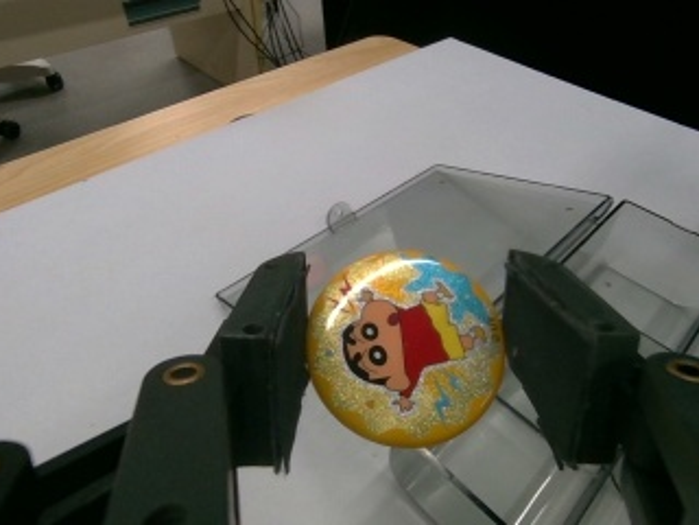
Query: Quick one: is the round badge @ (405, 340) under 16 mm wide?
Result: no
